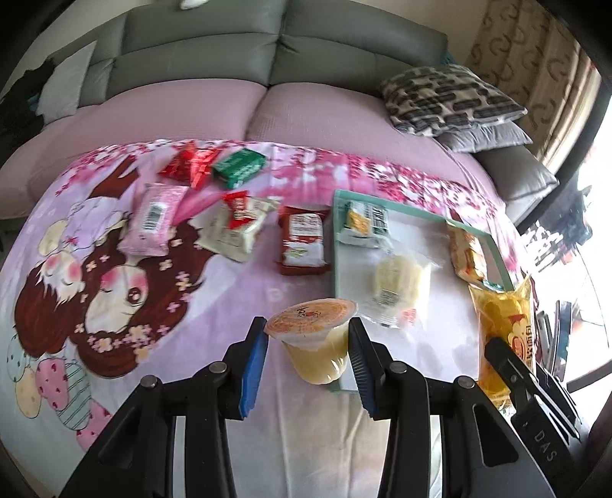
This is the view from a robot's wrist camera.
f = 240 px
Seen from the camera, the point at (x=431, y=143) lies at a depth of 50.8 centimetres.
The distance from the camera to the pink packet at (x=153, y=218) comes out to 20.7 centimetres.
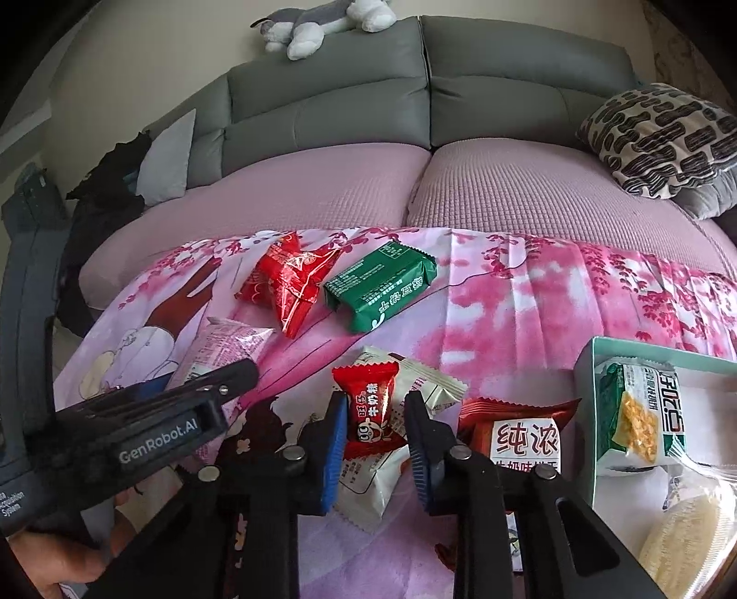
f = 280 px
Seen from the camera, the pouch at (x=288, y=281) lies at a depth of 17.5 centimetres.
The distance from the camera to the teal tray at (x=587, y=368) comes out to 10.8 centimetres.
